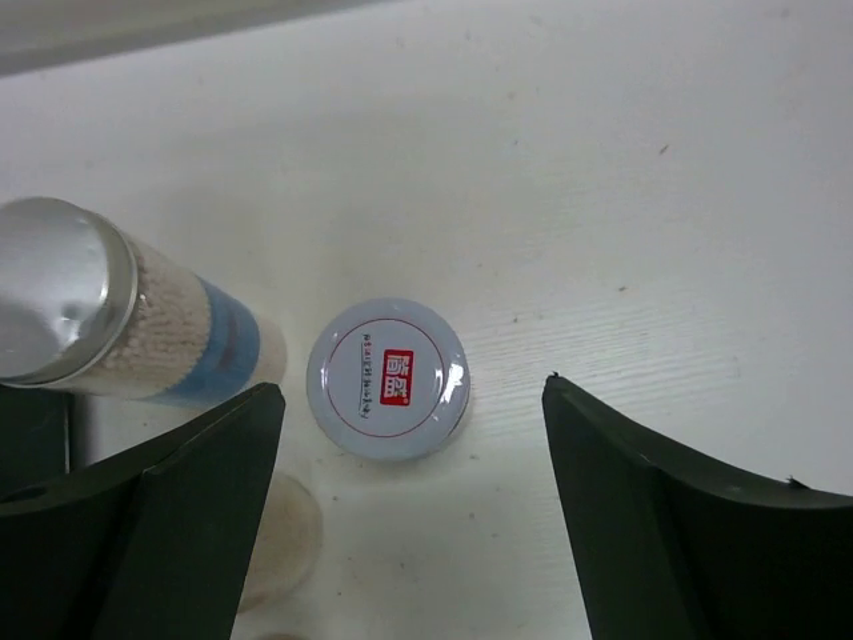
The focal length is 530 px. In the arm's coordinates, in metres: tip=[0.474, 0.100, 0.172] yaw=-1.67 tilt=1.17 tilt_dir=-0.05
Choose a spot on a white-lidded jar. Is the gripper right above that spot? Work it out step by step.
White-lidded jar: pixel (104, 319)
Spot straight below the gripper: (430, 413)
Gap right in the image ≈ -0.093 m
Gap up in the image ≈ 0.024 m
Image right, in the arm's axes = (cos(yaw), sin(yaw)) = (cos(-1.67), sin(-1.67)) = (-0.099, -0.995)
Image up, in the arm's axes = (-sin(yaw), cos(yaw)) = (0.995, -0.099)
Move = gap right × image right + gap up × image up = -0.093 × (-0.099, -0.995) + 0.024 × (0.995, -0.099) = (0.033, 0.090) m
New position = tip + move = (0.474, 0.100) + (0.033, 0.090) = (0.507, 0.190) m
Length of the move = √(0.033² + 0.090²) = 0.096 m
Lined up (within 0.02 m)? 0.096 ≥ 0.02, so no
